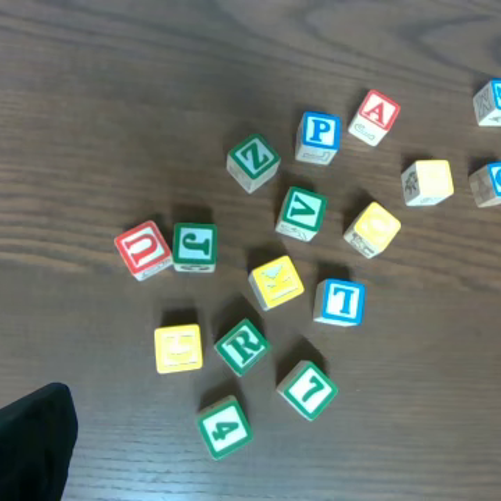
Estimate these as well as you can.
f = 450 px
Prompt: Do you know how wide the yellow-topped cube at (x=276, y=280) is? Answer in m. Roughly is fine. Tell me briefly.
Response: About 0.03 metres, judging by the image.

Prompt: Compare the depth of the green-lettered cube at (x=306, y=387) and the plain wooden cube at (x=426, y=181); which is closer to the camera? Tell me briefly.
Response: That's the green-lettered cube.

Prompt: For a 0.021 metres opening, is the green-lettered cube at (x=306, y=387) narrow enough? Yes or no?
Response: No

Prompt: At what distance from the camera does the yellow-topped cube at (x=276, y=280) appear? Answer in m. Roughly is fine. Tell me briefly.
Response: Approximately 0.33 metres.

